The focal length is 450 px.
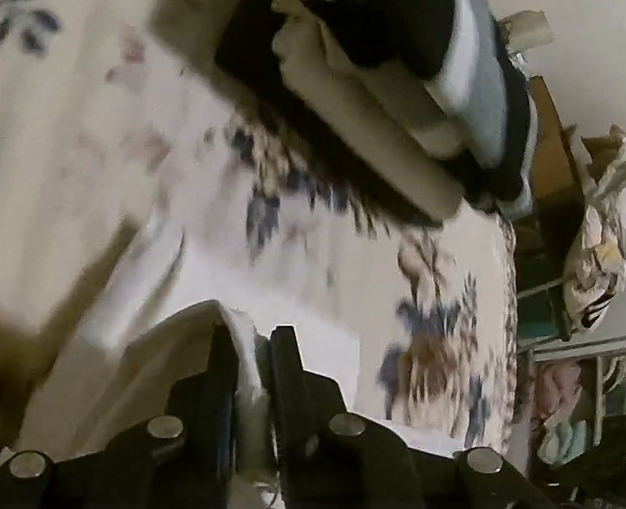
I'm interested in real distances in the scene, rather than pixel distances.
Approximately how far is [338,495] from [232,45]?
30.7cm

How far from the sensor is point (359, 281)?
0.38m

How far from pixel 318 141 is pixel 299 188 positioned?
5.2cm

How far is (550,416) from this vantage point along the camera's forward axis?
2.32 m

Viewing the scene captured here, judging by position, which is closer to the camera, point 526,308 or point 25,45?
point 25,45

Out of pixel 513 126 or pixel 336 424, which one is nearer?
pixel 336 424

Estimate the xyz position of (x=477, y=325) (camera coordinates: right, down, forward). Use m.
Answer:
(0.225, 0.098, 0.573)

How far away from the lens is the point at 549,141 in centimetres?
162.4

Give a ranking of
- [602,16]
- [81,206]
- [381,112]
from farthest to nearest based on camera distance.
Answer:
1. [602,16]
2. [381,112]
3. [81,206]

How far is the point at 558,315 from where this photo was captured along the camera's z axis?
176.6 cm

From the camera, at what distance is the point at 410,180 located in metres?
0.38

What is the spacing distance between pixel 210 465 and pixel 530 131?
1.394 ft

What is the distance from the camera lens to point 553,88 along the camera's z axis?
5.938ft

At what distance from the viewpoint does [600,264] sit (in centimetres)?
149.9

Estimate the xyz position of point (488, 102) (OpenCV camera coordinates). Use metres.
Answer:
(0.133, -0.108, 0.299)

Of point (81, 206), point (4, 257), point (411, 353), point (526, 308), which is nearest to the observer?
point (4, 257)

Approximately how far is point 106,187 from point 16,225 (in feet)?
0.18

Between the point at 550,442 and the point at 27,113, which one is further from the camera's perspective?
the point at 550,442

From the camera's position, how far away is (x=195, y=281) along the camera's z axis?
217 millimetres

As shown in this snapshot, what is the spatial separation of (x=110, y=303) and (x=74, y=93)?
0.11 m

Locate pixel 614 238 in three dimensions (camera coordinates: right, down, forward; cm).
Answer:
(125.2, -3.8, 153.3)

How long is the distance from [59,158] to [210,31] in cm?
16.2

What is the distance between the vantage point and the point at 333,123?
1.076ft
